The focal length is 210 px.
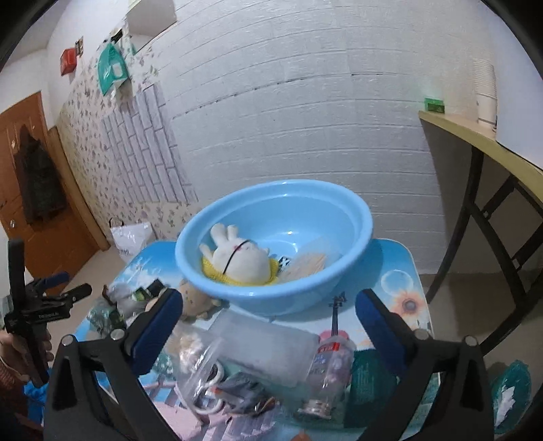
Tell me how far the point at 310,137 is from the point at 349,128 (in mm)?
128

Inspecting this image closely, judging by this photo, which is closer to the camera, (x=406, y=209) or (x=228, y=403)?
(x=228, y=403)

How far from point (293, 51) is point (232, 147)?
0.40 metres

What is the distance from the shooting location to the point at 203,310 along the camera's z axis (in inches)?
9.85

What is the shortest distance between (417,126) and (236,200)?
1.830 ft

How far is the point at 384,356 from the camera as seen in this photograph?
6.6cm

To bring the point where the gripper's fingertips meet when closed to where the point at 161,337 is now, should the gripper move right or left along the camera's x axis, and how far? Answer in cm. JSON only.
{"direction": "left", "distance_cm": 4.9}

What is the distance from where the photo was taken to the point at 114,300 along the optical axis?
265 millimetres

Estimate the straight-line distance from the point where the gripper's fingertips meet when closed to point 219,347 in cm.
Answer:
10.7

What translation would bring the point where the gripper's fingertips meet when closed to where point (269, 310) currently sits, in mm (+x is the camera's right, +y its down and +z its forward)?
(-1, 52, 87)

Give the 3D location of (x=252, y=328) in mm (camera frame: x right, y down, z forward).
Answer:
(-18, 107, 205)

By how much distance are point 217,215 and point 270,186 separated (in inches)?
4.26

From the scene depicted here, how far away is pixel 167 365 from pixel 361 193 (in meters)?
0.69

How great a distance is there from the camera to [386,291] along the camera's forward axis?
0.779 ft

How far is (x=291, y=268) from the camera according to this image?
28.2cm

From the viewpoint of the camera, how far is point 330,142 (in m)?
0.58

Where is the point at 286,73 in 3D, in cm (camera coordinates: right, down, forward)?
(5.0, -46.1, 48.9)

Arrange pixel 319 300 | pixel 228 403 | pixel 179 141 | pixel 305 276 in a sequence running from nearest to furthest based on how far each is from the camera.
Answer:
pixel 228 403 → pixel 319 300 → pixel 305 276 → pixel 179 141

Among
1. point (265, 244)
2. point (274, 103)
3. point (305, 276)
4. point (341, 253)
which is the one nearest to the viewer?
point (305, 276)

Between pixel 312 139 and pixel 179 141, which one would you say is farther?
pixel 179 141

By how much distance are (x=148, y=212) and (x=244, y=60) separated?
1027 millimetres

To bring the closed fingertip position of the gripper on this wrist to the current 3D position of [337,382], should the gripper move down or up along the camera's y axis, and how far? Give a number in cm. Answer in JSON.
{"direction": "down", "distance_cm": 9.8}

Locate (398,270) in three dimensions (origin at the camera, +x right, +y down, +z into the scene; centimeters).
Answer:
(19.0, 6.1, 25.9)

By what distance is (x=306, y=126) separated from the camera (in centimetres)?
57.6

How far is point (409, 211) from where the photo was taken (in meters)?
0.60

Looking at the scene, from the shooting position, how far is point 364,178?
60.7 cm

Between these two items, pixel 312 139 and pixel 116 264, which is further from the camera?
pixel 116 264
